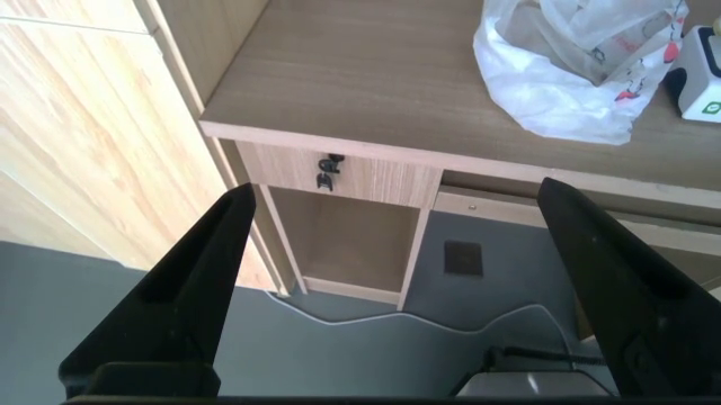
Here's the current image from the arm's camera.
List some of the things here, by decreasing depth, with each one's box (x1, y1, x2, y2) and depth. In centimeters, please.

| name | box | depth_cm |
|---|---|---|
| wooden cabinet | [264, 187, 425, 305] | 103.4 |
| wooden cabinet | [0, 0, 294, 294] | 58.6 |
| wooden cabinet | [238, 143, 442, 208] | 53.9 |
| white plastic bag | [474, 0, 688, 144] | 53.2 |

